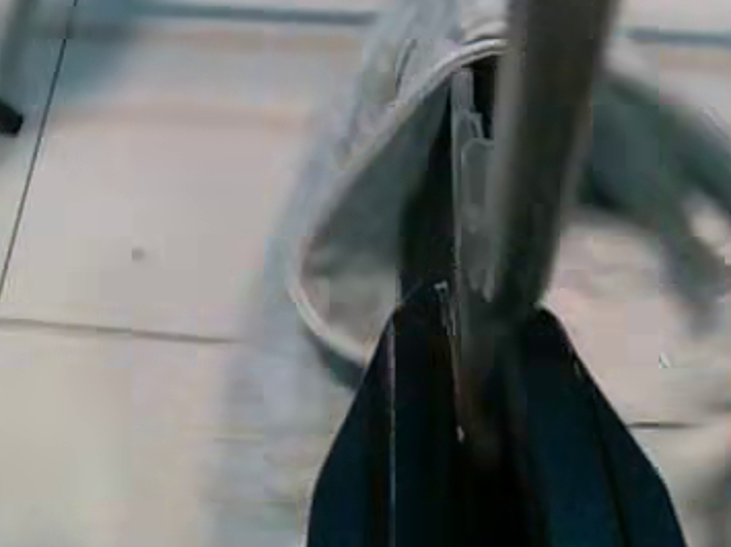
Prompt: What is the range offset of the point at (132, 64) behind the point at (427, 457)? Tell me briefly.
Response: The front-to-back separation from the point at (427, 457) back to the point at (132, 64) is 747 mm.

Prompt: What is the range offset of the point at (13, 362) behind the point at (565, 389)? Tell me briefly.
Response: The front-to-back separation from the point at (565, 389) back to the point at (13, 362) is 700 mm.

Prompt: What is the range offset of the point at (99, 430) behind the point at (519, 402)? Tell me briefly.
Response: The front-to-back separation from the point at (519, 402) back to the point at (99, 430) is 671 mm.

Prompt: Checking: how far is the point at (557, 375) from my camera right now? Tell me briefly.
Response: The camera is separated from the point at (557, 375) by 79 mm.

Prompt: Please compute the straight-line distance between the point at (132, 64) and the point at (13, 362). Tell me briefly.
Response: The Euclidean distance from the point at (132, 64) to the point at (13, 362) measures 304 mm.

